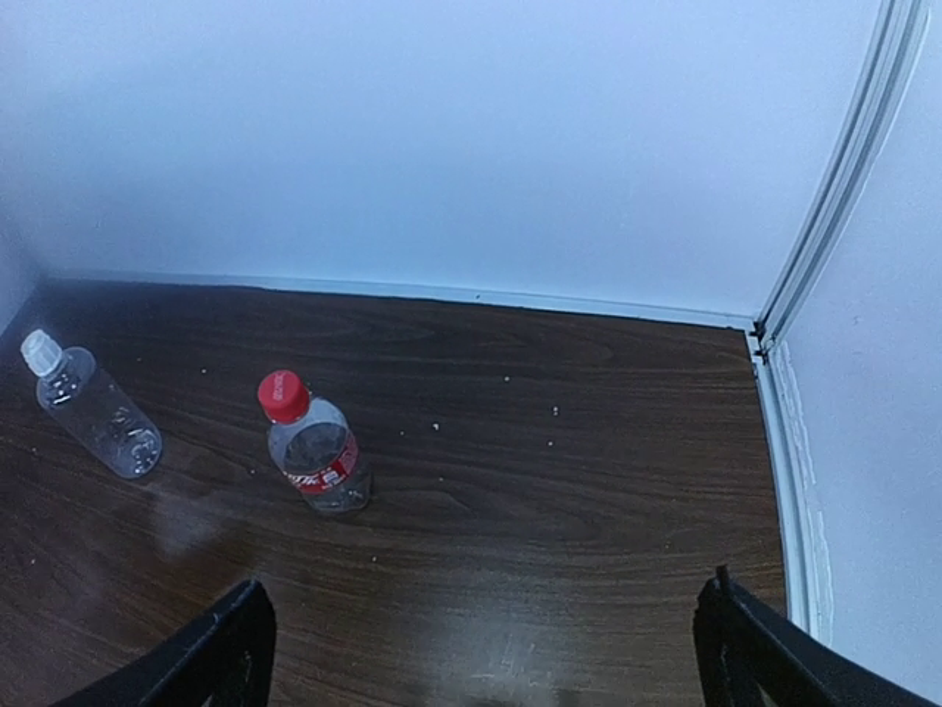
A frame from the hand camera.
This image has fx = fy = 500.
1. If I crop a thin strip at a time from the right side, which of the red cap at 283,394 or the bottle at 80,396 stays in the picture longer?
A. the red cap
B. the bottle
B
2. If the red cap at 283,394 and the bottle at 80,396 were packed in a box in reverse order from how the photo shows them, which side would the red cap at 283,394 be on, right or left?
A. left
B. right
A
